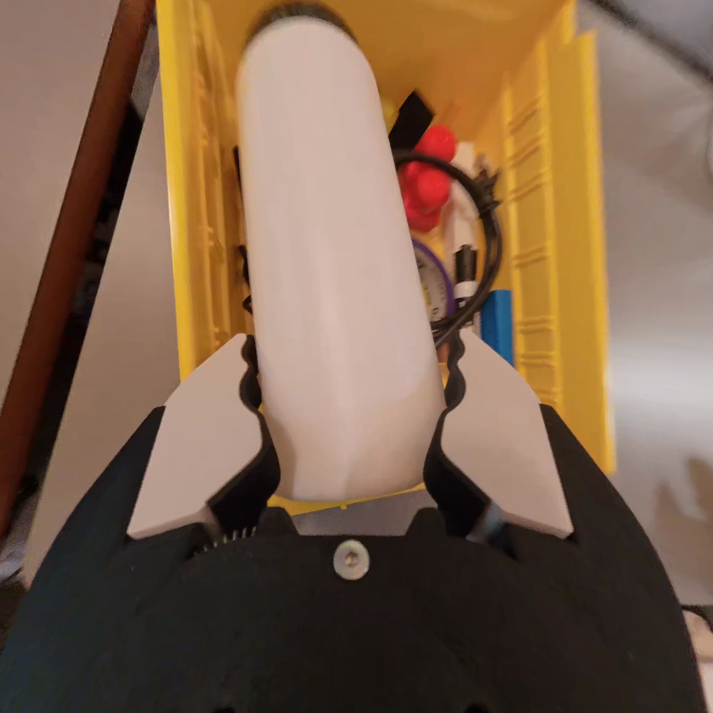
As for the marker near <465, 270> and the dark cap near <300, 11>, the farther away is the marker.
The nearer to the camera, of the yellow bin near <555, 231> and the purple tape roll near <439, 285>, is the yellow bin.
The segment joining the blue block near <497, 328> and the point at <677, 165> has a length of thirty-five centimetres.
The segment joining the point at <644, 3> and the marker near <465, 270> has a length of forty centimetres.
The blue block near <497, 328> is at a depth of twenty-one centimetres.
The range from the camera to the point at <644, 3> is thirty-two centimetres.
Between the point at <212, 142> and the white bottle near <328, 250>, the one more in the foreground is the white bottle near <328, 250>.
